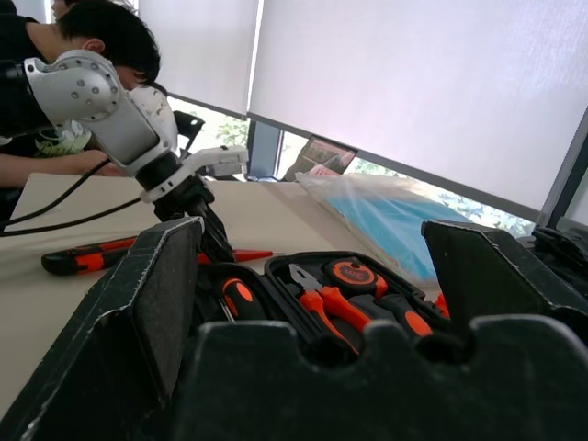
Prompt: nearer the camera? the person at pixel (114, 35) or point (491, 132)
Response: the person at pixel (114, 35)

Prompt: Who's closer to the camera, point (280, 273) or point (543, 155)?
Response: point (280, 273)

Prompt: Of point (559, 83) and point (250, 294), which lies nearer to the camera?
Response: point (250, 294)

